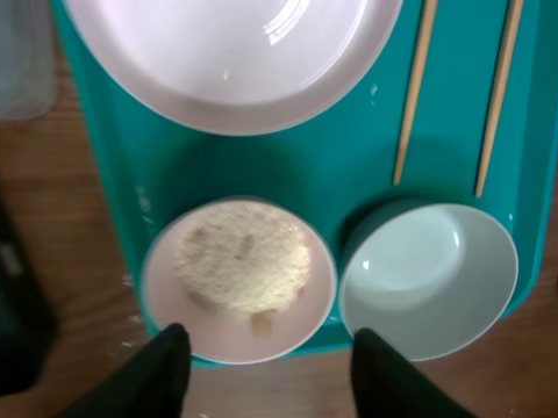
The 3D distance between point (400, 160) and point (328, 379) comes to 0.203 metres.
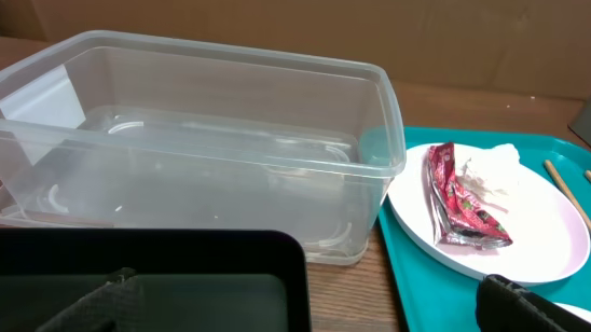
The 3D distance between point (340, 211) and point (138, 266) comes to 0.153 metres.
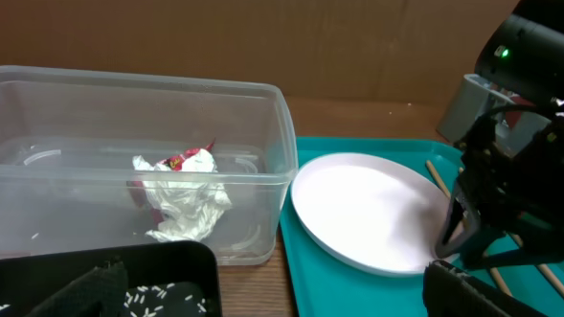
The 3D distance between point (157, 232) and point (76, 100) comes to 0.215 metres.
